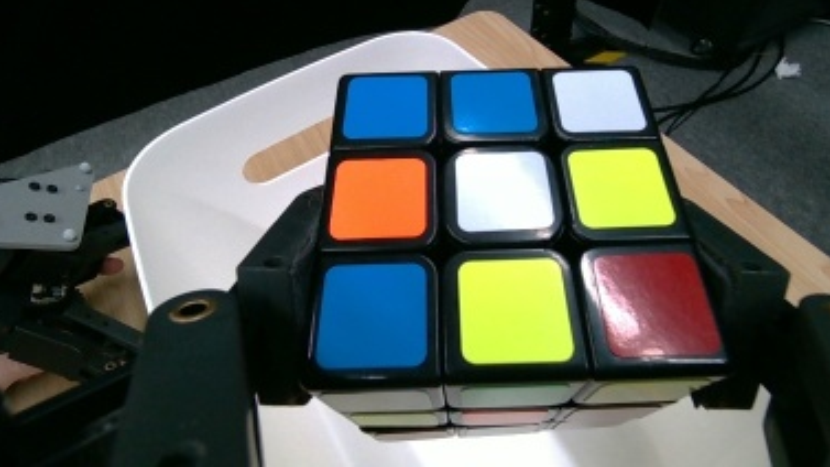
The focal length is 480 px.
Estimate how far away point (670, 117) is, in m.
1.260
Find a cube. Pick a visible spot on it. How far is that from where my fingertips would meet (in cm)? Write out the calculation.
Where the fingertips would meet: at (488, 230), depth ≈ 11.2 cm
Cube: at (503, 225), depth ≈ 7.7 cm
Ahead = object depth − fingertip depth = 7.7 − 11.2 = -3.5 cm
Right of the fingertips ≈ 0.0 cm
Down from the fingertips ≈ -0.3 cm
Straight-line distance = √(ahead² + right² + down²) = √((-3.5)² + 0.0² + (-0.3)²) = 3.5 cm
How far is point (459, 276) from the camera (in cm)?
7.2
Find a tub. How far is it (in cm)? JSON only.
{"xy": [205, 192], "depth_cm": 26.8}
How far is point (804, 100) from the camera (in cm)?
126.8
